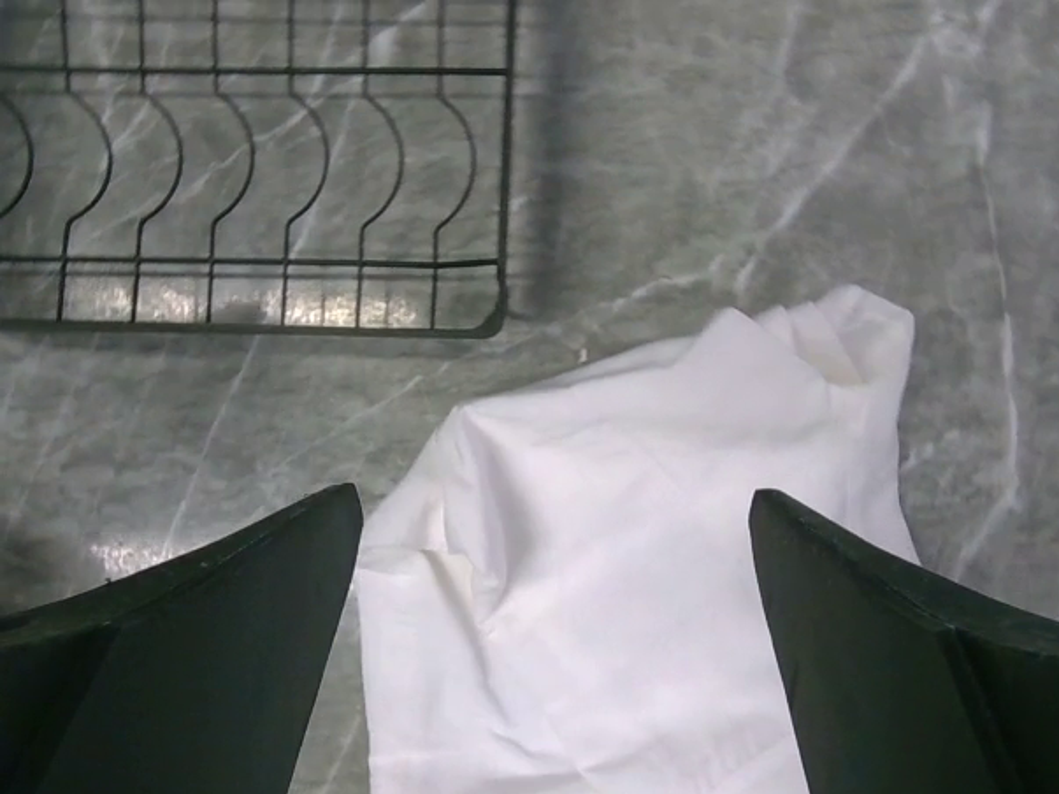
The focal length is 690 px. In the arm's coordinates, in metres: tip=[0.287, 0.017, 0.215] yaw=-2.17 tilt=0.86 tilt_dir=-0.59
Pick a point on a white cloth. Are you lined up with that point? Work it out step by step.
White cloth: pixel (571, 677)
Going straight down, the gripper lands at: (571, 450)
Gap right in the image ≈ 0.000 m
Gap up in the image ≈ -0.115 m
Image right, in the arm's axes = (cos(yaw), sin(yaw)) = (cos(-2.17), sin(-2.17)) = (-0.564, -0.826)
Image up, in the arm's axes = (-sin(yaw), cos(yaw)) = (0.826, -0.564)
Move = gap right × image right + gap up × image up = 0.000 × (-0.564, -0.826) + (-0.115) × (0.826, -0.564) = (-0.095, 0.065) m
Target = tip + move = (0.287, 0.017) + (-0.095, 0.065) = (0.192, 0.082) m
Length of the move = √((-0.095)² + 0.065²) = 0.115 m
Lined up (within 0.02 m)? 0.115 ≥ 0.02, so no
